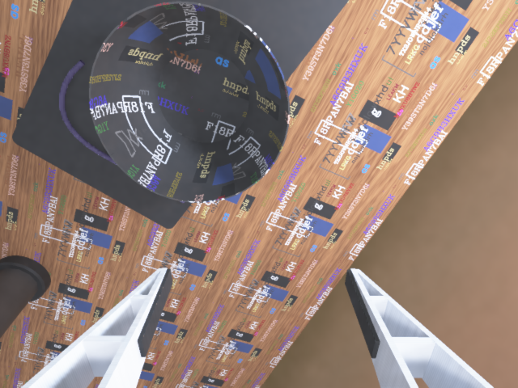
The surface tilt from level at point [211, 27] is 65°.
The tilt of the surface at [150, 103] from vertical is 38°.
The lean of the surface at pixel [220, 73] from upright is 90°.
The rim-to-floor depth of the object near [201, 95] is 103 millimetres.
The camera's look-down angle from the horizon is 63°.
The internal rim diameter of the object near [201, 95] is 198 millimetres.
